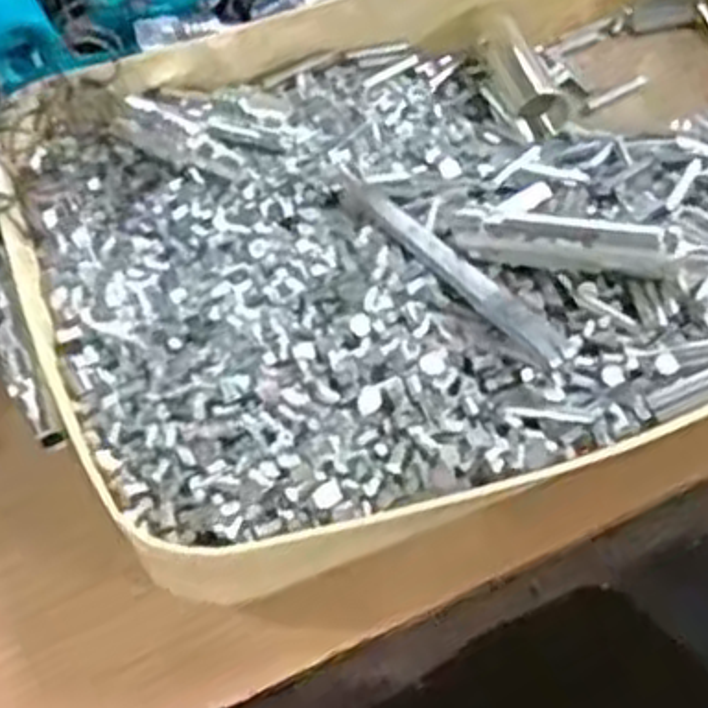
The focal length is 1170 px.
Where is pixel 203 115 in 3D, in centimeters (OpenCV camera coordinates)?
(-5.8, -9.3, 45.9)

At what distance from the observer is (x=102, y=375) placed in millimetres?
376

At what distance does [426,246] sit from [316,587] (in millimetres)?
116

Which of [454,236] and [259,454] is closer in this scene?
[259,454]

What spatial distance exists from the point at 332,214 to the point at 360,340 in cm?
7.0

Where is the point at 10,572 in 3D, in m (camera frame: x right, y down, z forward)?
(-0.106, 0.067, 0.397)

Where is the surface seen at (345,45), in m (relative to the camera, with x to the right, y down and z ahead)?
(-0.004, -0.129, 0.483)

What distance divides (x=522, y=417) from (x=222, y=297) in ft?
0.375

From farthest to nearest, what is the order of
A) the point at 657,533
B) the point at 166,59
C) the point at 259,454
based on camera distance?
the point at 166,59 > the point at 657,533 > the point at 259,454

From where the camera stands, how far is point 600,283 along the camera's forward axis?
38.6 cm

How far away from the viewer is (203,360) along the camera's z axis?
1.250 feet

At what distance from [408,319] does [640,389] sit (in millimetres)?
78

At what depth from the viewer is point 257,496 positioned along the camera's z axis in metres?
0.348

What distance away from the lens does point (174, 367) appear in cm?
37.9

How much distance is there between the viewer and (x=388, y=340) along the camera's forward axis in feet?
1.237

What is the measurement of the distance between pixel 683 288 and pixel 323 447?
0.426 feet

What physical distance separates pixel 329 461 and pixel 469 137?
17.3cm

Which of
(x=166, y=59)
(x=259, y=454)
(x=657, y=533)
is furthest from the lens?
(x=166, y=59)

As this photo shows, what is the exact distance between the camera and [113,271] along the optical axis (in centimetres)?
42.5

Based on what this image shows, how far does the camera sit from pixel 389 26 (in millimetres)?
486

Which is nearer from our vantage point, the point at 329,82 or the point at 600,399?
the point at 600,399

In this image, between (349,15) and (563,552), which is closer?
(563,552)

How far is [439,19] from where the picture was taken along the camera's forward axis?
1.612 feet
